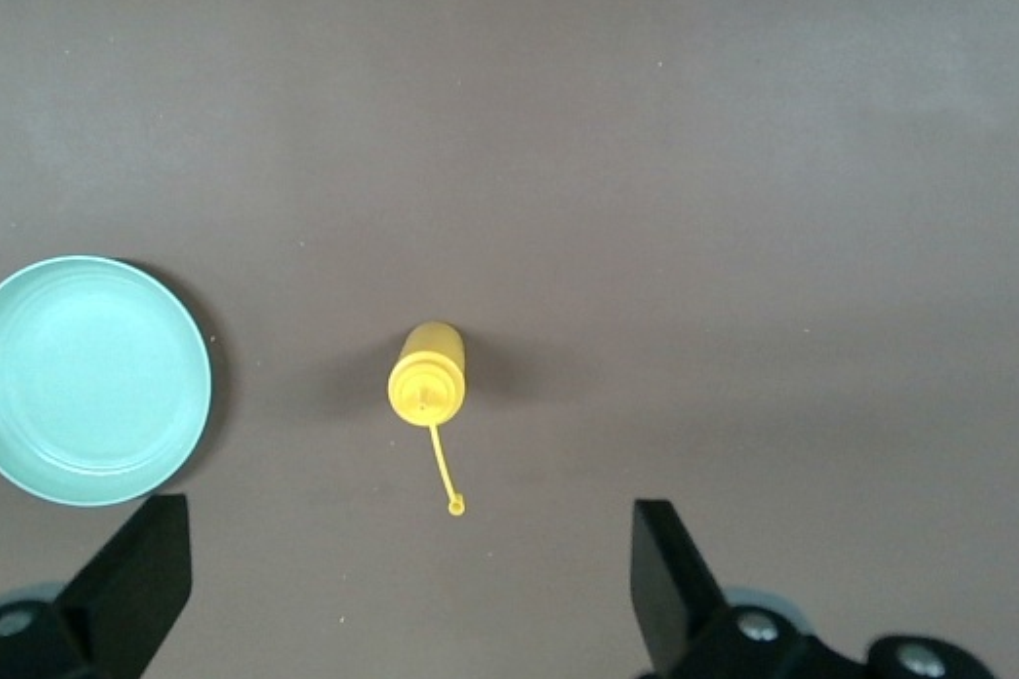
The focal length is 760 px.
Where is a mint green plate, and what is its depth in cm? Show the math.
Position in the image: (82, 375)
Edges: (83, 256), (83, 504)
Span in the image = 504 - 256 = 248 px
Actual span ≈ 19.8 cm
Depth = focal length * actual span / span in the image = 760 * 19.8 / 248 = 60.7 cm
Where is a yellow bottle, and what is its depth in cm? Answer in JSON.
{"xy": [426, 379], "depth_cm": 45.8}
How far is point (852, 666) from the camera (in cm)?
10.3
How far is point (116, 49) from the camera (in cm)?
59.6
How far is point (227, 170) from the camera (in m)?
0.601
